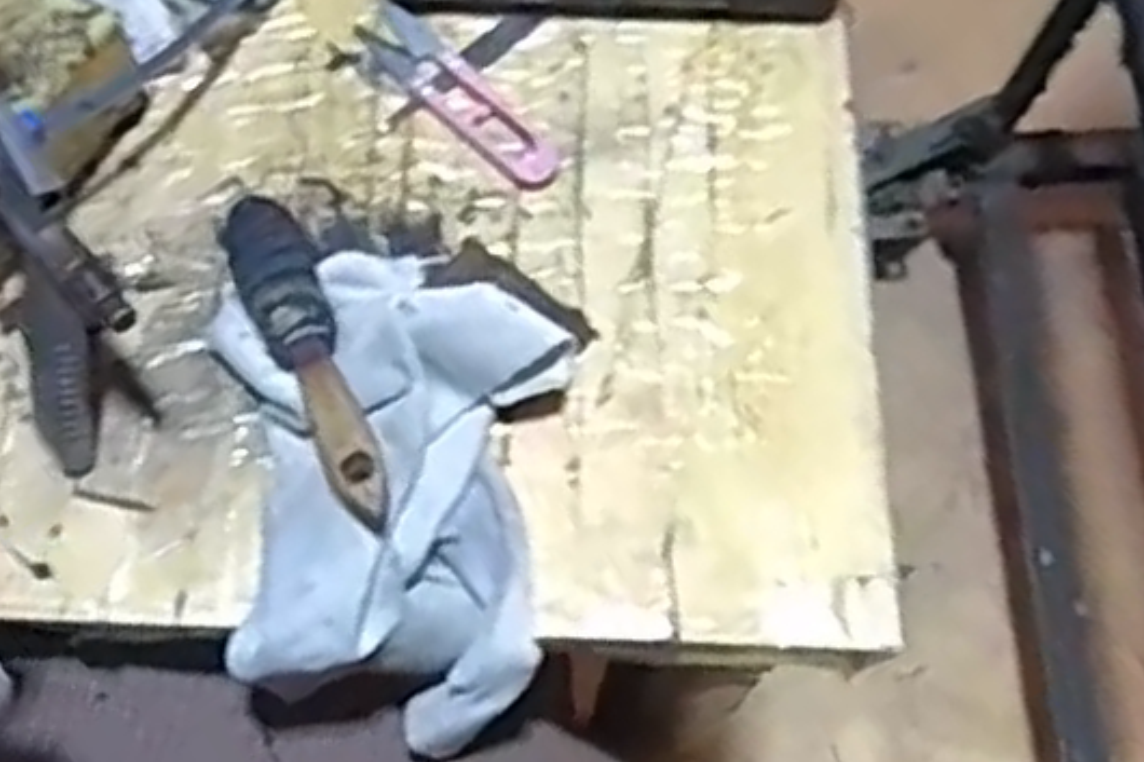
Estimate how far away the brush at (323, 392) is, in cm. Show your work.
Edge pixels: (254, 194), (365, 528)
Actual size parallel to the image plane ≈ 12.2 cm
Size in pixels = √((365 - 254)² + (528 - 194)²) = 352 px
Focal length ≈ 1420 px
Depth = focal length · actual size / size in pixels = 1420 · 12.2 / 352 = 49.2 cm
